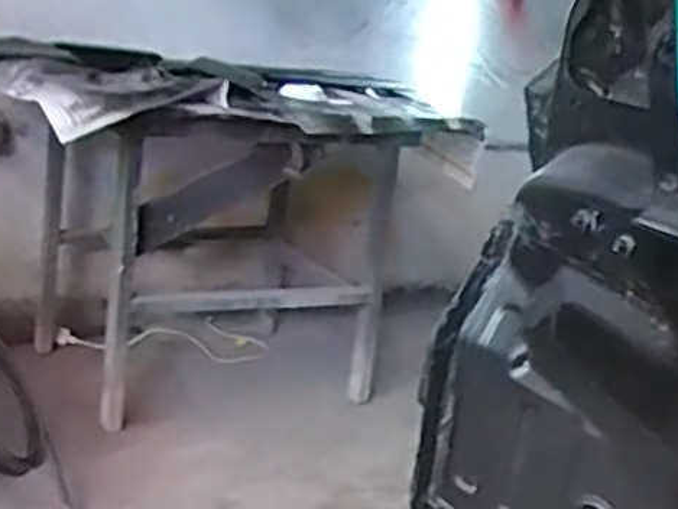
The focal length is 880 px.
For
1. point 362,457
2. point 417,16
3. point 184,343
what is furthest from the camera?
point 417,16

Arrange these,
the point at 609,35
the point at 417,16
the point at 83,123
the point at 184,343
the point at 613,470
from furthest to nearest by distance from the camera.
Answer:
the point at 417,16
the point at 184,343
the point at 83,123
the point at 609,35
the point at 613,470

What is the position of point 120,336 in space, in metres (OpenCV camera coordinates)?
(-0.408, 0.153, 1.636)

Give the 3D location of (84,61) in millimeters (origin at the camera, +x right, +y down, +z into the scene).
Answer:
(-434, -329, 1491)

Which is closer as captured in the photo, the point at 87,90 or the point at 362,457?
the point at 87,90

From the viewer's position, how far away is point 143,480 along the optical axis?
5.105ft

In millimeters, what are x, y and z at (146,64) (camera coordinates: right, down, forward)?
(-350, -346, 1594)

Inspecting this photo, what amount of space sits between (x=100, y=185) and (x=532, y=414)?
4.888 feet

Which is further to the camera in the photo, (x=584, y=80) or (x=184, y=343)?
(x=184, y=343)

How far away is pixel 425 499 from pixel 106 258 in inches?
53.61

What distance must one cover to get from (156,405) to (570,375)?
1.288 metres

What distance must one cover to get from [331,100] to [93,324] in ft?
2.542

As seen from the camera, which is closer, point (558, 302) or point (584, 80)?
point (558, 302)

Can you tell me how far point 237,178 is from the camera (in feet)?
5.332

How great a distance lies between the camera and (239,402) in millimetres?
1901

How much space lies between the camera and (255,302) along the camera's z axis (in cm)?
175.8

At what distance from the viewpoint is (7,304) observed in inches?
77.00

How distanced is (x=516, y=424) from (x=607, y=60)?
0.298 m

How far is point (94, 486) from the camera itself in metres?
1.511

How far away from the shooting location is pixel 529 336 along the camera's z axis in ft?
2.227

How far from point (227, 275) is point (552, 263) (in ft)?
5.551

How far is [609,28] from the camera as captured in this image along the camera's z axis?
0.706 metres

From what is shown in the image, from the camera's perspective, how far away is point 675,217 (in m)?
0.465
